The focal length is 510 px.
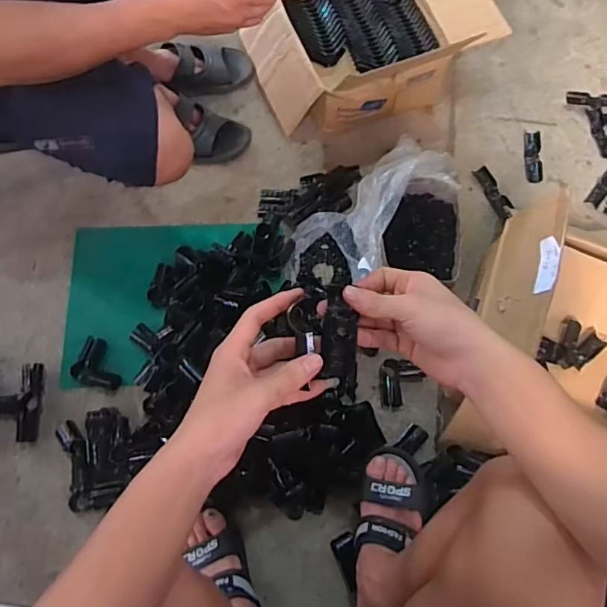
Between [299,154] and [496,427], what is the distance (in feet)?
2.629

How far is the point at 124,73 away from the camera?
697mm

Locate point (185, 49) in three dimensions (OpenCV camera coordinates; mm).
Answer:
(-248, -534, 1073)

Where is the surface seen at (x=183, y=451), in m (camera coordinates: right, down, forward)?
(-0.090, 0.111, 0.382)

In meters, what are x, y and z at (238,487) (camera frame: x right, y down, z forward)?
(-0.104, 0.298, 0.824)

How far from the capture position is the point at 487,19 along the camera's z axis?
1.031m

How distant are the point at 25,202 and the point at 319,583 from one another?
890 mm

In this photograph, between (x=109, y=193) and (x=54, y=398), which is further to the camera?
(x=109, y=193)

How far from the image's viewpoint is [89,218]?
101.3cm

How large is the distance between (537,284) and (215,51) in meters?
0.818

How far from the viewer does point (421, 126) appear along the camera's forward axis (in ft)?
3.691

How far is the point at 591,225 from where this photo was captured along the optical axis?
1.038 meters

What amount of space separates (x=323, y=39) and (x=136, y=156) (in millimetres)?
584

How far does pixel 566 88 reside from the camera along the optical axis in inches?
45.61

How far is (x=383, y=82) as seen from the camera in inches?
39.23

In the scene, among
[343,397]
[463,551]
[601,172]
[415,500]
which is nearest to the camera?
[463,551]

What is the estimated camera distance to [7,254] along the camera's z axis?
37.89 inches

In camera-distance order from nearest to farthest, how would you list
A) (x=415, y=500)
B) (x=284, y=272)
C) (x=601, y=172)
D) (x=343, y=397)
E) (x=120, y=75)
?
(x=120, y=75), (x=415, y=500), (x=343, y=397), (x=284, y=272), (x=601, y=172)

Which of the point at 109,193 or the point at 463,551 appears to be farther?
the point at 109,193

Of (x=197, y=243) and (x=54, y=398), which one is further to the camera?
(x=197, y=243)

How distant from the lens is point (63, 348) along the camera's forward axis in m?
0.905

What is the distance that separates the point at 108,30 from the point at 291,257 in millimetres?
486

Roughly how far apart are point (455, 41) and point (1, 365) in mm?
1052
